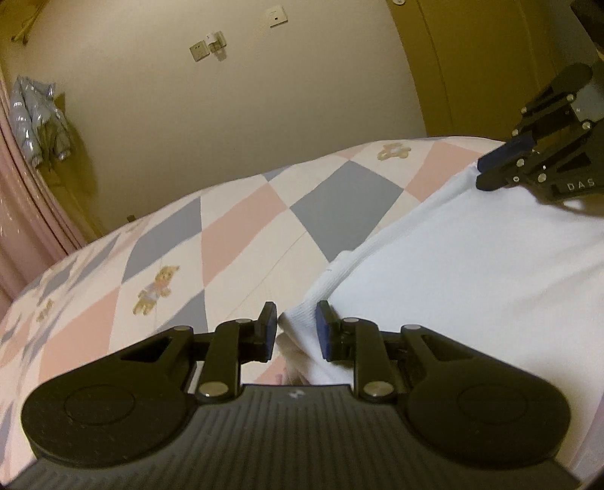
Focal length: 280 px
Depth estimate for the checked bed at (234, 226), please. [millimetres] 369 mm.
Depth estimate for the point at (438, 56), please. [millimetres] 802 mm.
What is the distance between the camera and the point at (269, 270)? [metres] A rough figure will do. 0.26 m.
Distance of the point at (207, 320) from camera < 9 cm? No.
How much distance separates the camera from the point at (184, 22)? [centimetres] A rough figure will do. 85 cm.
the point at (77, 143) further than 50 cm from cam Yes.
